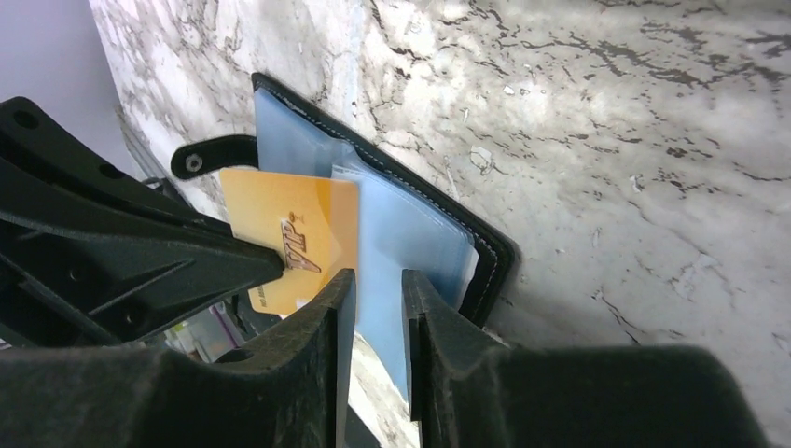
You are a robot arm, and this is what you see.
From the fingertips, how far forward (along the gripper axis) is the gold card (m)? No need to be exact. 0.03 metres in the pointing direction.
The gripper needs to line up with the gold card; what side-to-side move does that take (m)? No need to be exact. Maybe 0.04 metres left.
